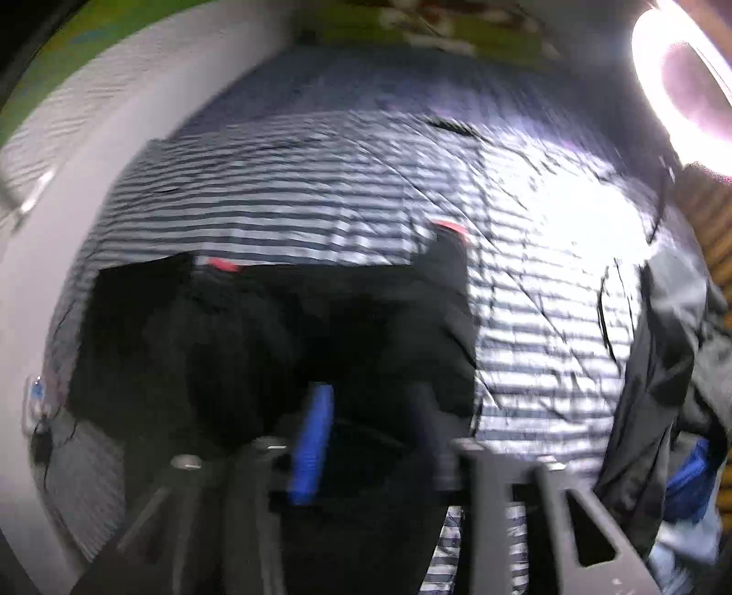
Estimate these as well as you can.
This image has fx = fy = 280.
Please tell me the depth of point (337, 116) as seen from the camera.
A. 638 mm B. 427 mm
B.
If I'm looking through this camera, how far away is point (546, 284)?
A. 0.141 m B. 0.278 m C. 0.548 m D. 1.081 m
B.
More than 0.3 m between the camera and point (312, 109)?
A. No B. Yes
B.
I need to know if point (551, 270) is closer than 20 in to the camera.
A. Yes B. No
A.
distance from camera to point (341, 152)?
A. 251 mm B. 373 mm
B.
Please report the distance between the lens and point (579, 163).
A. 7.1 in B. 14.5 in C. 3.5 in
B.
